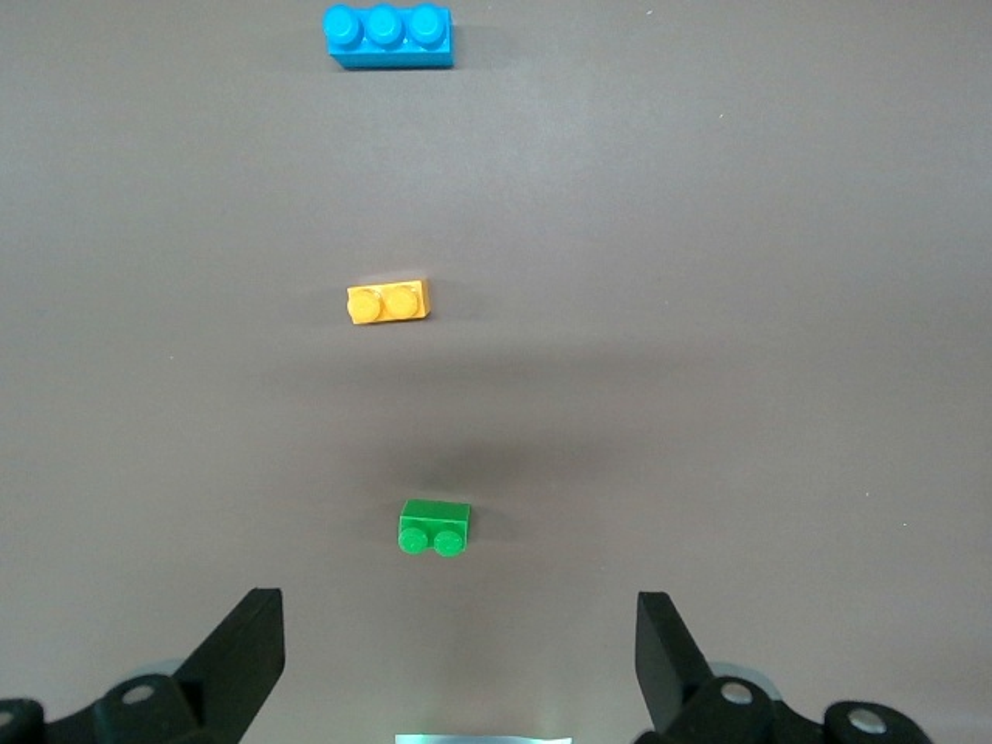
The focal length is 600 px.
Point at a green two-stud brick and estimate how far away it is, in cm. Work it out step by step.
Location: (436, 526)
Edges: (398, 525), (468, 531)
Apparent size = √((468 - 398)² + (531 - 525)²) = 70 px
Actual size ≈ 6.4 cm
Distance = focal length × actual size / apparent size = 600 × 6.4 / 70 = 54.9 cm
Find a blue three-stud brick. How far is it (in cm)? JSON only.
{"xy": [389, 31], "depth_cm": 43.6}
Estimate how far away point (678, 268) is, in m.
0.53
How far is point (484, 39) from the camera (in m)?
0.49
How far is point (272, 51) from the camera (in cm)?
49.0
